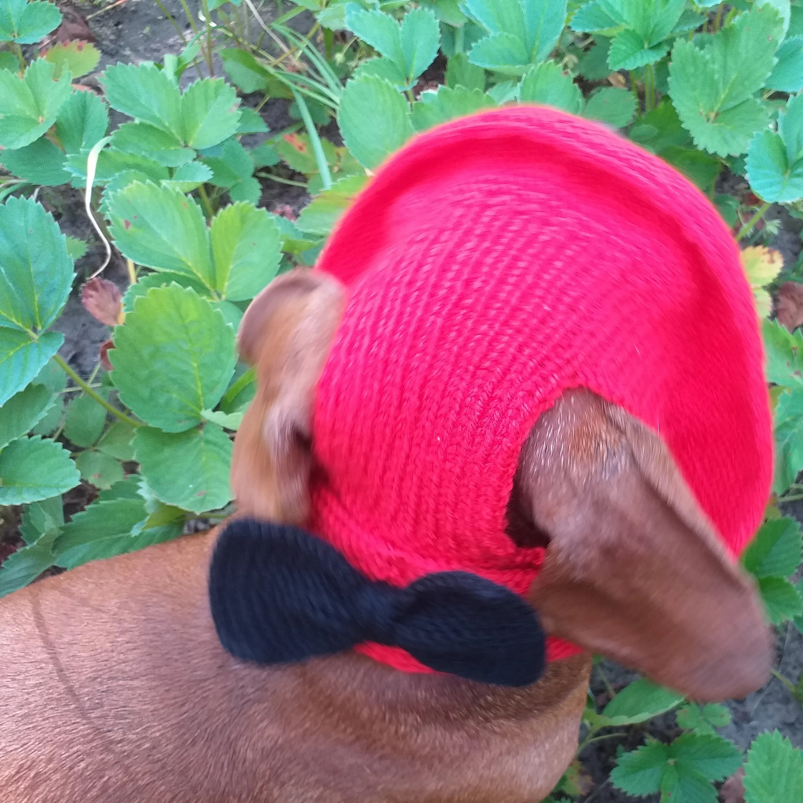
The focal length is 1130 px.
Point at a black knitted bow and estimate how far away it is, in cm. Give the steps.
Position in the image: (356, 609)
Edge pixels: (210, 577), (545, 645)
Size in pixels = √((545 - 210)² + (645 - 577)²) = 342 px
True size ≈ 10.1 cm
Distance from the camera = focal length × true size / size in pixels = 1130 × 10.1 / 342 = 33.4 cm
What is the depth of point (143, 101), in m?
0.684
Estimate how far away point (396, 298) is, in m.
0.314
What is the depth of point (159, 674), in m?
0.421
